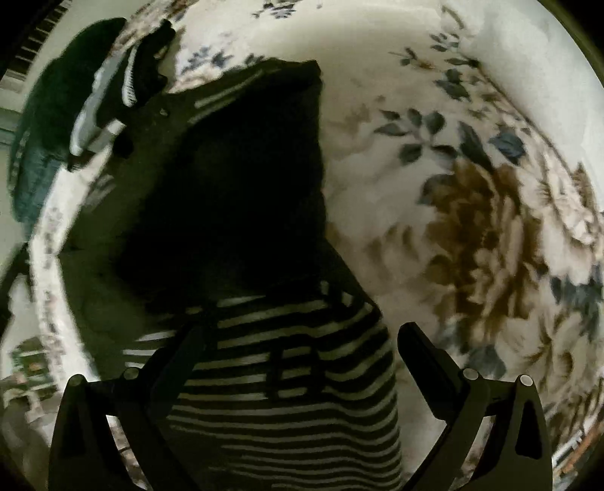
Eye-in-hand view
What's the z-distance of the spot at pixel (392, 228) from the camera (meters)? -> 0.168m.
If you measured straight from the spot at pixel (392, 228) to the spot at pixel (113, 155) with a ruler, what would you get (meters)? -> 0.361m.
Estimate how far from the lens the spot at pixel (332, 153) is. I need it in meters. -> 0.179m.
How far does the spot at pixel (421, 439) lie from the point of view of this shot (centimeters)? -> 14.6cm.
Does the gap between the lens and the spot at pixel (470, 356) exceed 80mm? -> Yes.
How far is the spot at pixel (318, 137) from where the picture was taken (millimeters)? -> 185mm.
